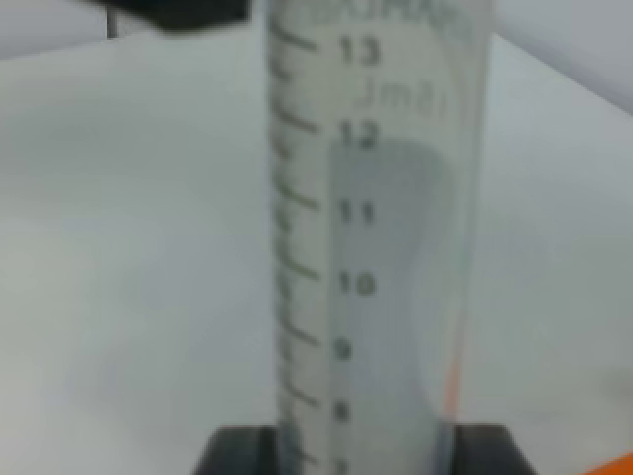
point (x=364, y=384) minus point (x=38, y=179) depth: -22 in
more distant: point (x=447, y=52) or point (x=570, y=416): point (x=570, y=416)
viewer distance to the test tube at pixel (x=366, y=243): 3 in
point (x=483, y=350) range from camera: 23 in
